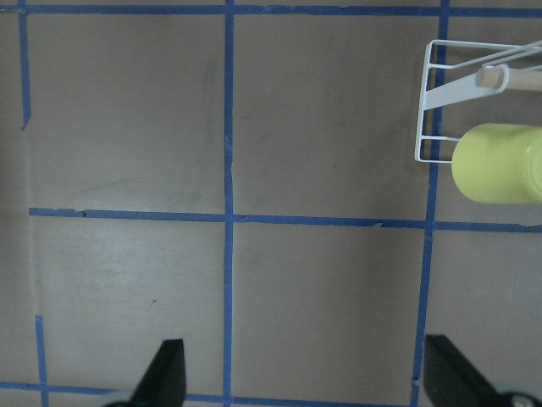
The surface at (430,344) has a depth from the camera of 14 cm.
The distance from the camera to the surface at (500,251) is 47 cm.
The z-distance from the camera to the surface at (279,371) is 50 cm.
